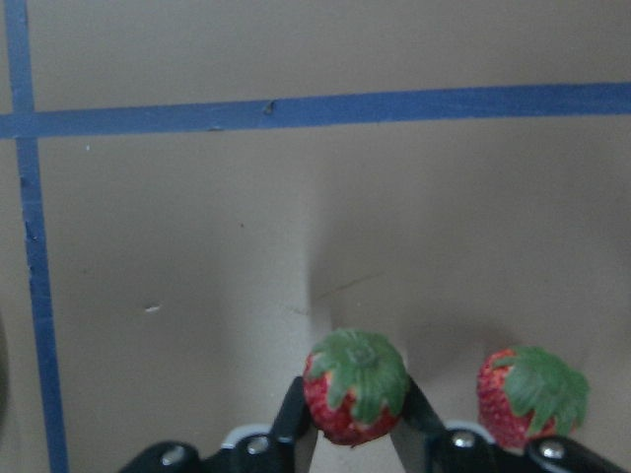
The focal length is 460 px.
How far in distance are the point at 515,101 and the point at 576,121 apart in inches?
0.78

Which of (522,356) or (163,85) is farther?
(163,85)

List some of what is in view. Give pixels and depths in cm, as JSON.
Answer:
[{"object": "strawberry", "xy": [354, 389], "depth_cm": 12.7}]

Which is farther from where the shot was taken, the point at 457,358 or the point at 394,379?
the point at 457,358

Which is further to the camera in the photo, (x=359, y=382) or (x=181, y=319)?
(x=181, y=319)

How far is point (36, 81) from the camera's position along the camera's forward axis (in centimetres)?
17.6

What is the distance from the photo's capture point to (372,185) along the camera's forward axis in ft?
0.521

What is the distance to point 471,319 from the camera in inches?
6.27

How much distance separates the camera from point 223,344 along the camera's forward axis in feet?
0.582

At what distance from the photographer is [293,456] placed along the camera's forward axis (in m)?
0.109

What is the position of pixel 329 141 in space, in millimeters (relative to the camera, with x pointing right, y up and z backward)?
(4, 34, -159)

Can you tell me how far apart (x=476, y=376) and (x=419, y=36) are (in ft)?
0.387

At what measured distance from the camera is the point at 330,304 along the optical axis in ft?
0.549

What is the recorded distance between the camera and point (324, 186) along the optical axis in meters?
0.162

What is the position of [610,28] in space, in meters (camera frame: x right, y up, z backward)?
(0.090, 0.064, -0.139)

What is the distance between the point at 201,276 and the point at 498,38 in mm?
132

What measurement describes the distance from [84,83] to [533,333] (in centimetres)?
18.7

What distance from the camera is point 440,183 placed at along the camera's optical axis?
155 millimetres
